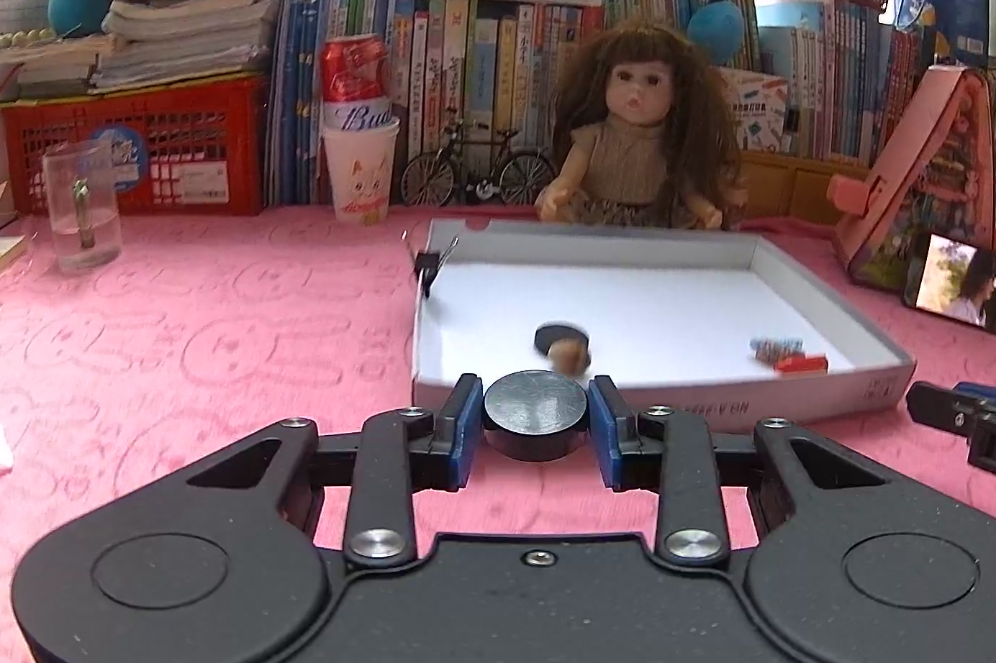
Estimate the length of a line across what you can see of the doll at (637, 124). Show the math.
Real size ≈ 18.0 cm
Opposite edges: (555, 120), (731, 129)
Apparent size = sqrt((731 - 555)^2 + (129 - 120)^2) = 176 px
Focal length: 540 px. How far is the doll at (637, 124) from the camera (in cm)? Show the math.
Depth = focal length * real size / apparent size = 540 * 18.0 / 176 = 55.2 cm
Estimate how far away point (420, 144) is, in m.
0.581
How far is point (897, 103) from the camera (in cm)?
66.6
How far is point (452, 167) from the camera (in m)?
0.573
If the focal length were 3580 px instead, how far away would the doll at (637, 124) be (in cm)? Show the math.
Depth = focal length * real size / apparent size = 3580 * 18.0 / 176 = 366.1 cm
